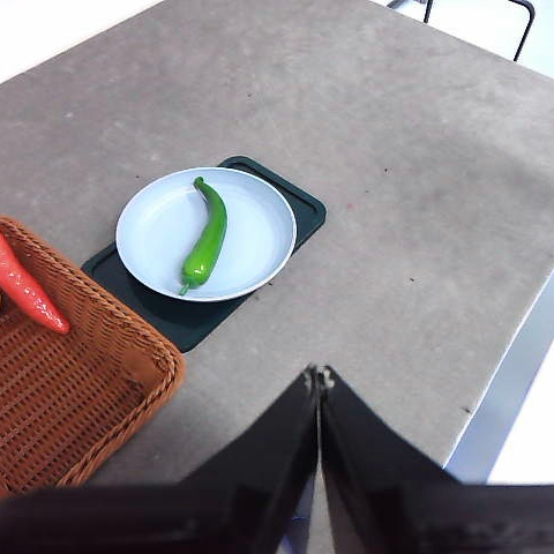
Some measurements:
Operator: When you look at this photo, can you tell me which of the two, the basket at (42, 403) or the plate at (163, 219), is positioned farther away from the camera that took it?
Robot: Out of the basket at (42, 403) and the plate at (163, 219), the one further from the camera is the plate.
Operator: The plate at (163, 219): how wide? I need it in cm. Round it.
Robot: Edge to edge, the plate at (163, 219) spans 20 cm.
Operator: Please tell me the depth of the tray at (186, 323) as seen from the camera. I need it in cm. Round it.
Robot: The estimated depth of the tray at (186, 323) from the camera is 55 cm.
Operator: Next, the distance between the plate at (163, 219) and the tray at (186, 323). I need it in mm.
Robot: Straight-line distance, the plate at (163, 219) to the tray at (186, 323): 151 mm.
